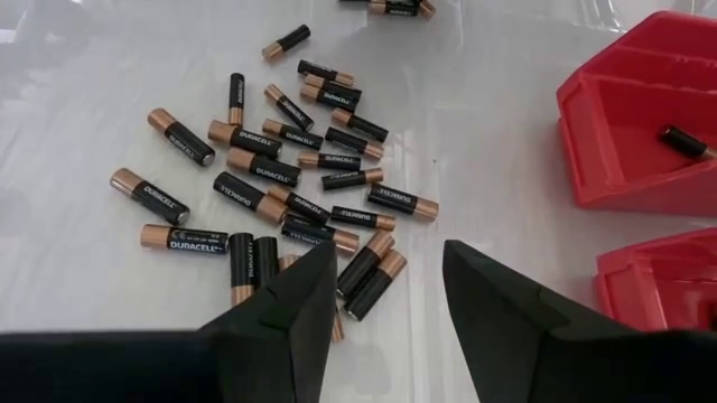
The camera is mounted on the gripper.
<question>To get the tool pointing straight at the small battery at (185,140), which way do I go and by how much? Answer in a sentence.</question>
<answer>Before approaching the small battery at (185,140), the arm must first move 12.3 centimeters left and 0.9 centimeters up.</answer>
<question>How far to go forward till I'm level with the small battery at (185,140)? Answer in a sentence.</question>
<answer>Ignoring sideways offset, the small battery at (185,140) is ahead of the fingertips along the gripper's axis by 13.8 centimeters.</answer>
